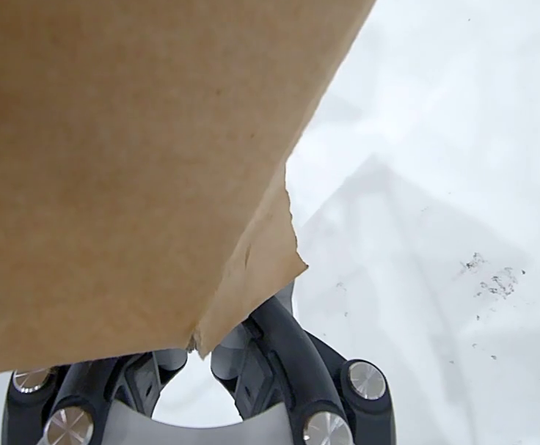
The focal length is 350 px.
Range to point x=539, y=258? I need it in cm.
Approximately 18.3 cm
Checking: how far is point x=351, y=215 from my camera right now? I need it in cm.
Approximately 22.4 cm
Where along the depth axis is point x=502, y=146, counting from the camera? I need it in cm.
Approximately 19.7 cm
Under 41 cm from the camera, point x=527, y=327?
Yes
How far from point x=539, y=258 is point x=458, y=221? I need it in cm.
Approximately 3.8 cm
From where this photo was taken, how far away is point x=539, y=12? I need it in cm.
Approximately 19.8 cm
